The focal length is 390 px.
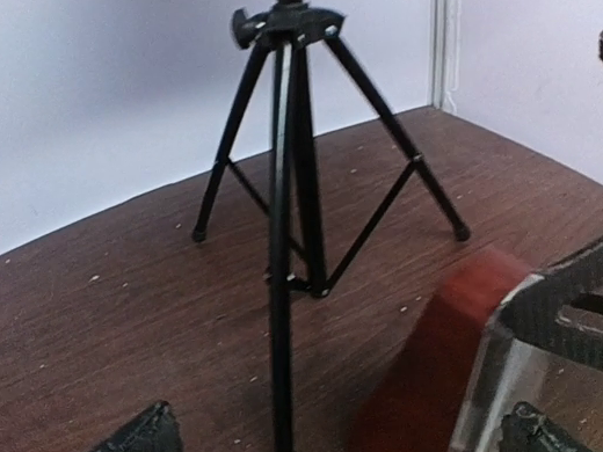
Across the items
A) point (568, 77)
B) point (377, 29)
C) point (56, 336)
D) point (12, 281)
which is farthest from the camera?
point (377, 29)

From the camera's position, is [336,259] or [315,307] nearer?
[315,307]

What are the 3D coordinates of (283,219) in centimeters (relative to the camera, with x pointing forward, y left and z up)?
(23.0, 1.1, 0.4)

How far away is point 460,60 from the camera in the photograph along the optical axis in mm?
786

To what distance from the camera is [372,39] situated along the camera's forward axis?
0.725m

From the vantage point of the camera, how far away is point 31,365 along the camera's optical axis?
0.351 metres

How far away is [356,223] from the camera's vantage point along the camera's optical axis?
0.500m

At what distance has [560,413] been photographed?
0.251 meters

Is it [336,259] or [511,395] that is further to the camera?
[336,259]

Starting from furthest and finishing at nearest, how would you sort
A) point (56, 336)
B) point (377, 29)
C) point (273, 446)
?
point (377, 29) > point (56, 336) > point (273, 446)

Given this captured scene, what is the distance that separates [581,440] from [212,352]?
1.118 feet

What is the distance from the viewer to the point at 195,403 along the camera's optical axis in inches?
12.26

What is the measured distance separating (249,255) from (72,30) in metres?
0.439

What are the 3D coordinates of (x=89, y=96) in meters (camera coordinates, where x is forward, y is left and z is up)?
(0.535, 0.337, 0.201)

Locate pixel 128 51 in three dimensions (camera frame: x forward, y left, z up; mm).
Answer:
(535, 277, 272)

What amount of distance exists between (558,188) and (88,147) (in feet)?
2.482

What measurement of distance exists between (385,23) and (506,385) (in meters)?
0.773

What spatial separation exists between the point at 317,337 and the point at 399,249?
0.512 ft

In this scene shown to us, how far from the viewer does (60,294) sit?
1.447 ft

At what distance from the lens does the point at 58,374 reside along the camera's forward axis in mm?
341

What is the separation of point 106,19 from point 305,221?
0.466 m

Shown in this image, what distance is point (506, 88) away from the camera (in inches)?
27.82

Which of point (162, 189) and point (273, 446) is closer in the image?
point (273, 446)
